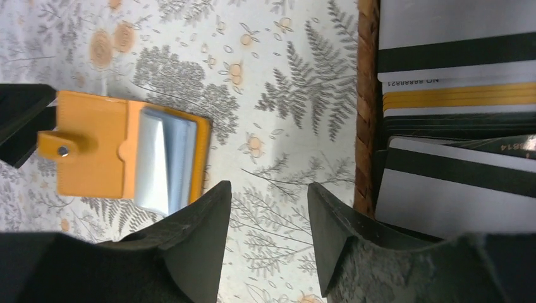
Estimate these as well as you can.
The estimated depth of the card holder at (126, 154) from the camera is 27.1 cm.
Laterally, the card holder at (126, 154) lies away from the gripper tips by 14.3 cm to the left.
